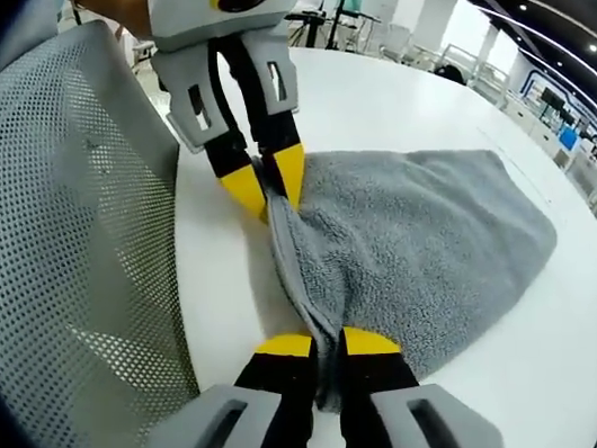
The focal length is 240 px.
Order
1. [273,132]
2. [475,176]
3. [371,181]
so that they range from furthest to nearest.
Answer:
[475,176] > [371,181] > [273,132]

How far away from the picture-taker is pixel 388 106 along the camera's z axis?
0.339m

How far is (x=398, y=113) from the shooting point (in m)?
0.329

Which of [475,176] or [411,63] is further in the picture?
[411,63]

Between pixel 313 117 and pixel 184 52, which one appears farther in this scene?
pixel 313 117

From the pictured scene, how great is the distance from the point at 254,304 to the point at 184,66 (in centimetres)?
14.3

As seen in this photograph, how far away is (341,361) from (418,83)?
2.273 ft

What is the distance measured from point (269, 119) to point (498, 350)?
0.236 meters

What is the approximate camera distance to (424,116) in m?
0.345

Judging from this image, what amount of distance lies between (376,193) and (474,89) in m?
3.089

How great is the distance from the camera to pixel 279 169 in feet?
0.497

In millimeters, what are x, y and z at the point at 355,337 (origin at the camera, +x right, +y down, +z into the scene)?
(24, 50, 96)

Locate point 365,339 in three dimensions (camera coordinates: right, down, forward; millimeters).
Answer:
(28, 50, 93)

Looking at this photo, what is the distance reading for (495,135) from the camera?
1.337 ft

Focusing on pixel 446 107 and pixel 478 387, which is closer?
pixel 478 387

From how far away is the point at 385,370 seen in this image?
6.8cm

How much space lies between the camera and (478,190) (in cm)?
19.7

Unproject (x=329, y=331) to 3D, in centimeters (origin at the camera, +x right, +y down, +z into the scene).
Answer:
(1.5, 5.4, 11.0)

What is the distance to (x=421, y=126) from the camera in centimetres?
31.4

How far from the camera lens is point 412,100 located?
39.2cm

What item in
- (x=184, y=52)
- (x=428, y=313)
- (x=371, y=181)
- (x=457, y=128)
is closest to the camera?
(x=184, y=52)

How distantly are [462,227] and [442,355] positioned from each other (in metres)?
0.109

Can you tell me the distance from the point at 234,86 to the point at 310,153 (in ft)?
0.722
